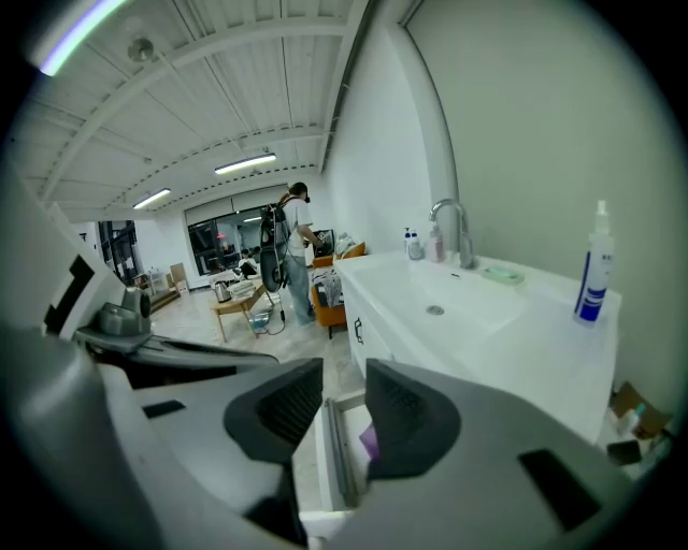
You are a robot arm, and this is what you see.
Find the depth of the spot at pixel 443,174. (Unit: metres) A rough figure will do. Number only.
0.68
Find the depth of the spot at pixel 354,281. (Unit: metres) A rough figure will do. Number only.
0.52
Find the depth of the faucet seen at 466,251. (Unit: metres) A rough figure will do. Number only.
0.50
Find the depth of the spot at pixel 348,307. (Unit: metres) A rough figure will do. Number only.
0.87
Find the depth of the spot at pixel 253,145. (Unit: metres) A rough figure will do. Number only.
2.00
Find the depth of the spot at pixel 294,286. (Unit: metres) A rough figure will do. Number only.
1.54
